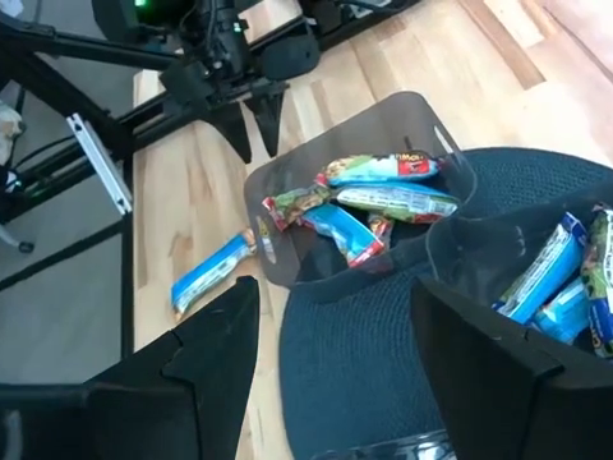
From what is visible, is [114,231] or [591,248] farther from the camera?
[114,231]

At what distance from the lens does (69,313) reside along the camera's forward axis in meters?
1.776

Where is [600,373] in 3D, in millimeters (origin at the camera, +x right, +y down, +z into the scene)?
(43, 21, 61)

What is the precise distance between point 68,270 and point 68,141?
1392mm

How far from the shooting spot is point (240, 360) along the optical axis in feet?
0.275

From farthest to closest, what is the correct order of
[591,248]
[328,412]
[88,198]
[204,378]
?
[88,198]
[328,412]
[591,248]
[204,378]

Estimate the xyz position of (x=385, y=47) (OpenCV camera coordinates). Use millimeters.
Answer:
(102, -235, 536)

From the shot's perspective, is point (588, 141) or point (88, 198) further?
point (88, 198)

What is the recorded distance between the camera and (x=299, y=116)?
1.793 ft

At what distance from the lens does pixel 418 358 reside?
1.197 feet

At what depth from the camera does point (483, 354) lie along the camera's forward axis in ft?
0.240

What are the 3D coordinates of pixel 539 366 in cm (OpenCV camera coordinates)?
(3.5, 2.1, 6.3)

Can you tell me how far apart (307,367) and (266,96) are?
273 mm

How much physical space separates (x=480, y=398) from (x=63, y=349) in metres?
1.981

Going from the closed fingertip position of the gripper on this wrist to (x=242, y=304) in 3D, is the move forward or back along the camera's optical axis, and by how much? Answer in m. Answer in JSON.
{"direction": "back", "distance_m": 0.025}

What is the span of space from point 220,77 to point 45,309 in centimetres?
187.1

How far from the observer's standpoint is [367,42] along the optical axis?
0.552 metres

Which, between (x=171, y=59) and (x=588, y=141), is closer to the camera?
(x=588, y=141)

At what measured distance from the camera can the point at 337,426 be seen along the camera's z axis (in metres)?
0.368

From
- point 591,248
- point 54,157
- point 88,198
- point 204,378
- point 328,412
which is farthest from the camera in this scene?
point 88,198

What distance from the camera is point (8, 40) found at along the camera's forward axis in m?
0.470

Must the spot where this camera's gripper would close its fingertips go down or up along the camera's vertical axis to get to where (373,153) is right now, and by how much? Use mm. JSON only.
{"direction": "up", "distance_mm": 94}

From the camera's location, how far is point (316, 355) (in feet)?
1.322

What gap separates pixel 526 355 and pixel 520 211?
33.5 cm

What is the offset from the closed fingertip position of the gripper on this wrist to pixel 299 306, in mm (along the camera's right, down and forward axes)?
(-17, 61, 323)

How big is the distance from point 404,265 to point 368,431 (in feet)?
0.487

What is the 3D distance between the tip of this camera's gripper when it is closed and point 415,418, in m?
0.286
